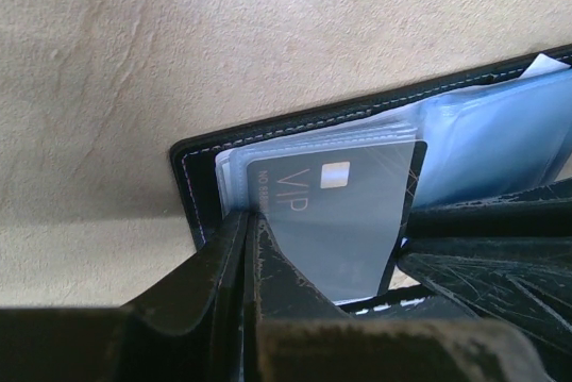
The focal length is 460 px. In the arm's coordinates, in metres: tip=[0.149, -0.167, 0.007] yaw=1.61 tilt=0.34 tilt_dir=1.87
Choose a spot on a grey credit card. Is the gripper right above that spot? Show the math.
Grey credit card: pixel (332, 195)
Spot straight below the gripper: (242, 207)
Gap right in the picture ≈ 0.027 m
Gap up in the picture ≈ 0.008 m
Picture right, in the arm's axes = (cos(yaw), sin(yaw)) = (cos(1.61), sin(1.61)) = (-0.039, 0.999)
Picture up, in the arm's axes = (-sin(yaw), cos(yaw)) = (-0.999, -0.039)
Move = gap right × picture right + gap up × picture up = 0.027 × (-0.039, 0.999) + 0.008 × (-0.999, -0.039) = (-0.009, 0.027) m
New position = tip + move = (0.149, -0.167) + (-0.009, 0.027) = (0.140, -0.140) m
Distance to move = √((-0.009)² + 0.027²) = 0.028 m
Lined up (within 0.02 m)? 0.028 ≥ 0.02, so no
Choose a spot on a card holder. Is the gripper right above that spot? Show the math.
Card holder: pixel (194, 151)
Spot straight below the gripper: (242, 207)
Gap right in the picture ≈ -0.014 m
Gap up in the picture ≈ 0.034 m
Picture right, in the arm's axes = (cos(yaw), sin(yaw)) = (cos(1.61), sin(1.61)) = (-0.039, 0.999)
Picture up, in the arm's axes = (-sin(yaw), cos(yaw)) = (-0.999, -0.039)
Move = gap right × picture right + gap up × picture up = -0.014 × (-0.039, 0.999) + 0.034 × (-0.999, -0.039) = (-0.033, -0.015) m
New position = tip + move = (0.149, -0.167) + (-0.033, -0.015) = (0.116, -0.182) m
Distance to move = √((-0.033)² + (-0.015)²) = 0.036 m
Lined up (within 0.02 m)? 0.036 ≥ 0.02, so no
